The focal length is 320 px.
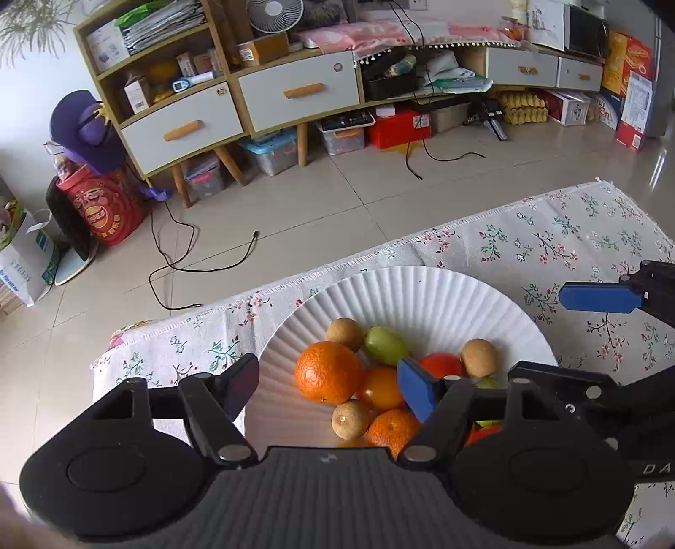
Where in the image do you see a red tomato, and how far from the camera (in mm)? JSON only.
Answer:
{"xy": [438, 365], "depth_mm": 187}

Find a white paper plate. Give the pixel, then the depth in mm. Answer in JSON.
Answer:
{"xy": [422, 287], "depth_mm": 229}

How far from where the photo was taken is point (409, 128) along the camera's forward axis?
1012 millimetres

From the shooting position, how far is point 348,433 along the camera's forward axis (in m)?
0.180

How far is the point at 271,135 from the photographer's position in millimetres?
977

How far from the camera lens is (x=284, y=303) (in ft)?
0.934

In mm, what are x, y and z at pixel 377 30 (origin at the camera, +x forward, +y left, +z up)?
(750, -159, 832)

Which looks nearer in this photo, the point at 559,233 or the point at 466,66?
the point at 559,233

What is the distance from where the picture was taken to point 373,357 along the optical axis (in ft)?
0.675

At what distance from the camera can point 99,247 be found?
1.024 meters

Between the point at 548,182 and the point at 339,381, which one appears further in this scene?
the point at 548,182

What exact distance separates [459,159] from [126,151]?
1.161 metres

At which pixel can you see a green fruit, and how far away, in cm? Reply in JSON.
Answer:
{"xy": [385, 346], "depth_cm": 20.2}

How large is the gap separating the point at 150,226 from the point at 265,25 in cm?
81.1

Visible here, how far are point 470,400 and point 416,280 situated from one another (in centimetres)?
15.5

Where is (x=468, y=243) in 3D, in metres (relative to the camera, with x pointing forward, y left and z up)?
(0.291, -0.140, 0.045)

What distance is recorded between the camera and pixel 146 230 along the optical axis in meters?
1.005

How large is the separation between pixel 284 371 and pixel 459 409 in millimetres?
151

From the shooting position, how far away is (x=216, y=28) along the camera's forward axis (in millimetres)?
605
